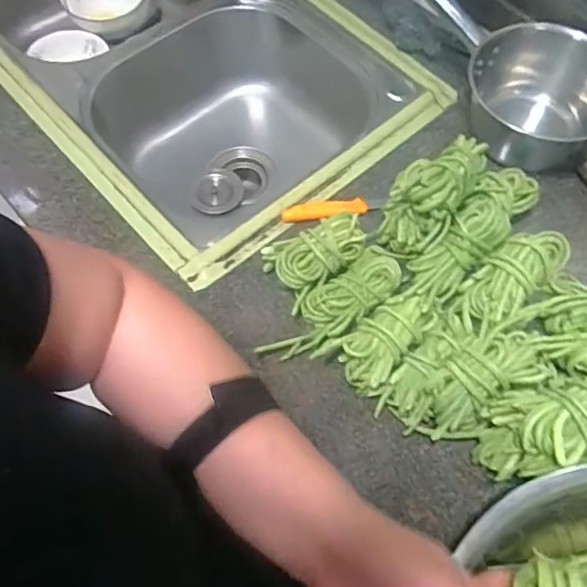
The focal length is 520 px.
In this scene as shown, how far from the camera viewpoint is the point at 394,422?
1.636 feet

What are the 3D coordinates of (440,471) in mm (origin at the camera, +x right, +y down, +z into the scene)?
(138, 168, 479)

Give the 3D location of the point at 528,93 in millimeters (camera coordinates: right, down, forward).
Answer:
(287, -244, 630)

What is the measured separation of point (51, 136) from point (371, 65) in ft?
1.437

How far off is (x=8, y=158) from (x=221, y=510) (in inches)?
20.26

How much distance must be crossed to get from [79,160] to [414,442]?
494 millimetres

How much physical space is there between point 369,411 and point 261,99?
57.1 cm

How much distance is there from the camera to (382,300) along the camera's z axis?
525mm

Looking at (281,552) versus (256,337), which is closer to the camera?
(281,552)

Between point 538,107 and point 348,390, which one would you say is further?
point 538,107

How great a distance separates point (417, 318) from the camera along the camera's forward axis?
0.490 meters

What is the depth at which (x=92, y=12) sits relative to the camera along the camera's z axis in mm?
960

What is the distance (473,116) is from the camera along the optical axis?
0.643 metres

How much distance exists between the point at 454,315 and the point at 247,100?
540mm

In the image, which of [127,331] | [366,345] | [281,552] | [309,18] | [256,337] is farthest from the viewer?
[309,18]

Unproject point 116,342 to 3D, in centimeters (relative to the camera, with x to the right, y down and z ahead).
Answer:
(-10.5, 2.9, 31.1)

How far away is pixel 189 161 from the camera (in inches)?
34.64

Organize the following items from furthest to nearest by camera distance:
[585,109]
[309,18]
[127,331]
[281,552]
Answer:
[309,18] > [585,109] > [127,331] > [281,552]

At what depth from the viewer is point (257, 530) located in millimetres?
289

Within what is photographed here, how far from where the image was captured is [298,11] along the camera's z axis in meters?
0.746

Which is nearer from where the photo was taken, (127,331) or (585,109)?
(127,331)

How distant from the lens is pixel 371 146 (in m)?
0.630

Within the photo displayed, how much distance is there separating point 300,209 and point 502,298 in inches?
9.37
